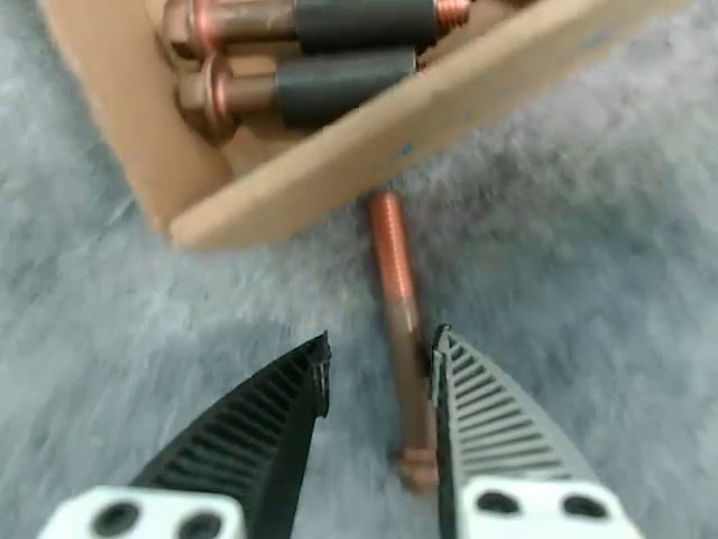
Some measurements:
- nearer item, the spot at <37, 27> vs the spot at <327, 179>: spot at <327, 179>
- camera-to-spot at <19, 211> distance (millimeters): 157
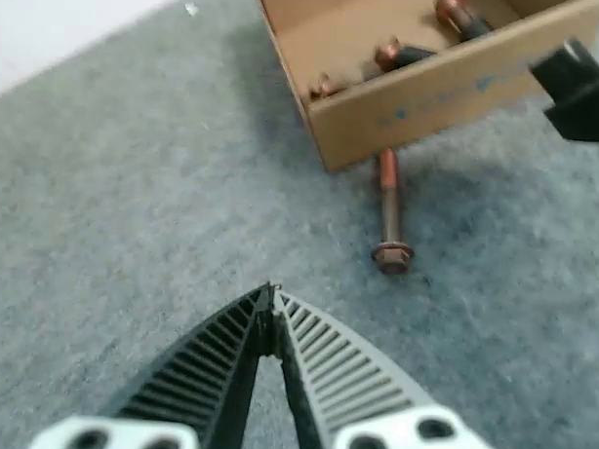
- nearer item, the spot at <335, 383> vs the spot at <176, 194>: spot at <335, 383>
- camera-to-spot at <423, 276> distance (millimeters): 213
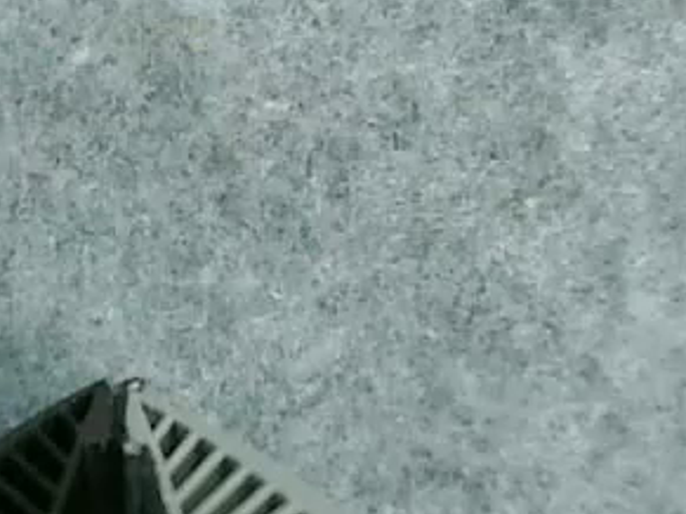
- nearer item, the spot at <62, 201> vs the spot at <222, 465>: spot at <222, 465>
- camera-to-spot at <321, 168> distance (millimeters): 140
